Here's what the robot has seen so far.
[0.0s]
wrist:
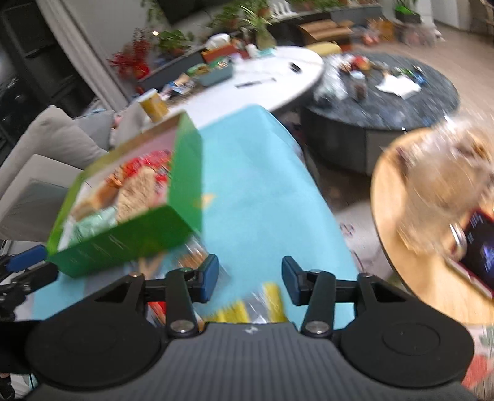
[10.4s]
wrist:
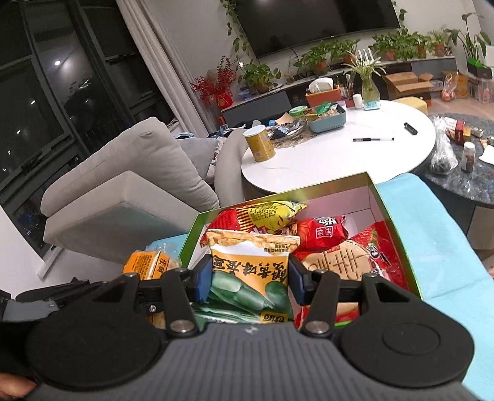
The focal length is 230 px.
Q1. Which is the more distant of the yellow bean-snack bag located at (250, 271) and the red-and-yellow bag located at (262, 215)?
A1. red-and-yellow bag

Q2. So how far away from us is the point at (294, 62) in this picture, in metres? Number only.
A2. 1.917

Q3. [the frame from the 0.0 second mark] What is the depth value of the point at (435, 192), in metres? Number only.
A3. 0.205

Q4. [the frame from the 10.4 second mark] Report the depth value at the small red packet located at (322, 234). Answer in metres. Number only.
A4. 0.250

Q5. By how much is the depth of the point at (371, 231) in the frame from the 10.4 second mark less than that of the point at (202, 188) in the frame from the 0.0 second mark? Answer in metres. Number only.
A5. 0.067

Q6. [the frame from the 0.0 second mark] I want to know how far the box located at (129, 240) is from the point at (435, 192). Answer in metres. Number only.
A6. 0.352

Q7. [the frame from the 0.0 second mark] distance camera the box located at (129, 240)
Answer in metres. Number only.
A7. 0.221

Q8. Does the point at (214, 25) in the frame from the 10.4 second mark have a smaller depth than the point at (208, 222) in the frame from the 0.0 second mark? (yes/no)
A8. No.

